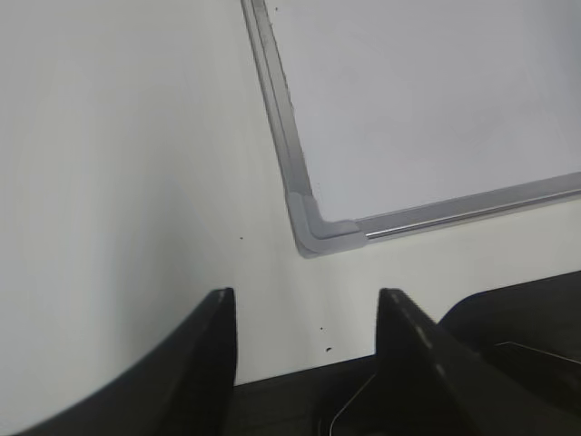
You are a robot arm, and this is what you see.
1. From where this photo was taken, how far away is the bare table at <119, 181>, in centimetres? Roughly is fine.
approximately 34 centimeters
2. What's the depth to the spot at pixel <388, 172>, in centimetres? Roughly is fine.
approximately 34 centimeters
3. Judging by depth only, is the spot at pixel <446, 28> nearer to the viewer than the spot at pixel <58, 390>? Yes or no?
no
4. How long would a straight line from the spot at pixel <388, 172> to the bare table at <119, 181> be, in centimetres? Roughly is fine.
approximately 20 centimeters
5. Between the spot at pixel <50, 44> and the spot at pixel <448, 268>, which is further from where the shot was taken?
the spot at pixel <50, 44>
